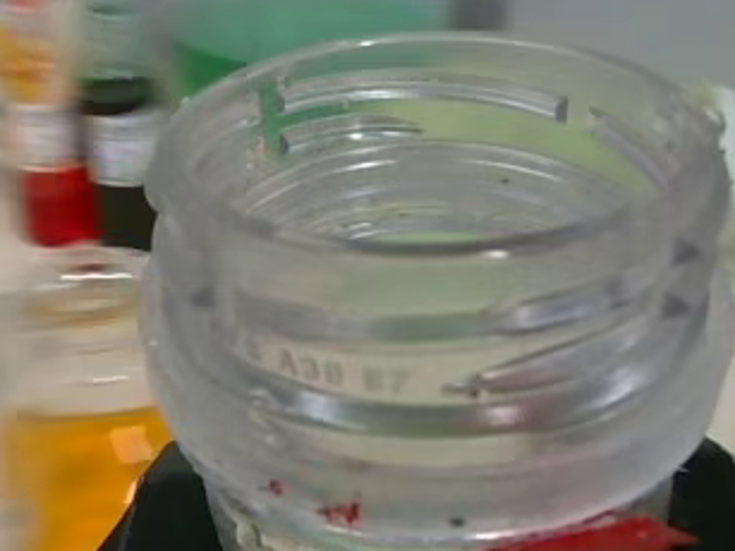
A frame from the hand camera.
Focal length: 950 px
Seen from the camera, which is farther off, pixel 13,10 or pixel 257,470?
Pixel 13,10

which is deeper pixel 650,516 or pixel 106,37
Pixel 106,37

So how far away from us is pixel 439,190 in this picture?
0.081 m

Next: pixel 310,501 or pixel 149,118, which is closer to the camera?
Pixel 310,501

